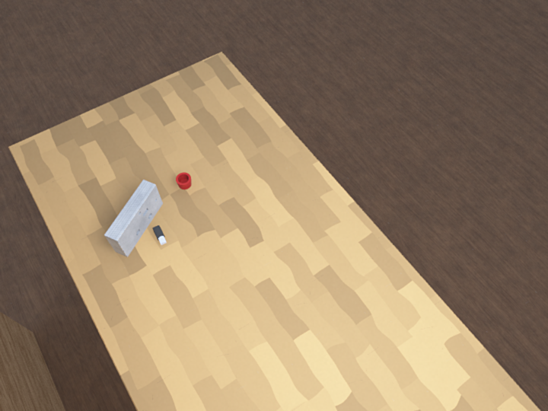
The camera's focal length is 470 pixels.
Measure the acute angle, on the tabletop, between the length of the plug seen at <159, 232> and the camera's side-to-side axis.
61 degrees
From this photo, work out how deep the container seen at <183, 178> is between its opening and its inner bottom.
0.7 inches
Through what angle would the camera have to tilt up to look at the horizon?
59 degrees
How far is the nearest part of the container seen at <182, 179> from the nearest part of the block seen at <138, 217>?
2.0 inches
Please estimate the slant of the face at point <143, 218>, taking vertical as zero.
1 degree
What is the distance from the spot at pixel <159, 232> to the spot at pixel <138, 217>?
2.3 inches
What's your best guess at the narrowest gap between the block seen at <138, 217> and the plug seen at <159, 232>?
0.6 inches
